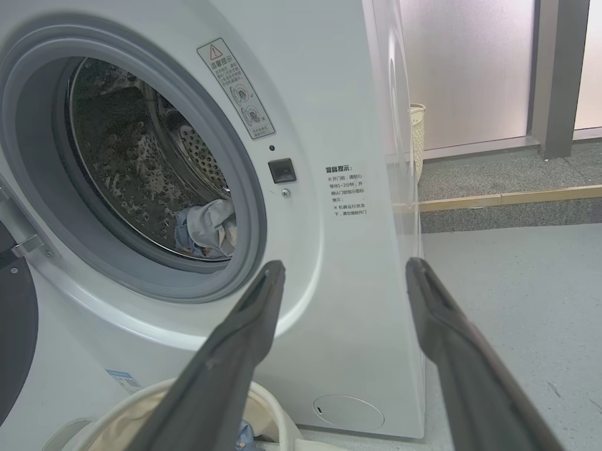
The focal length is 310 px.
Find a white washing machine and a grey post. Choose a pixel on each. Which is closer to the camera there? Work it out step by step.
White washing machine: at (147, 114), depth ≈ 66.9 cm
Grey post: at (545, 113), depth ≈ 99.1 cm
Comparison: 66.9 < 99.1
Closer: white washing machine
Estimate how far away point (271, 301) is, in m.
0.089
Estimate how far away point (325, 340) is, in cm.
38.3
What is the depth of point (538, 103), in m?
1.031
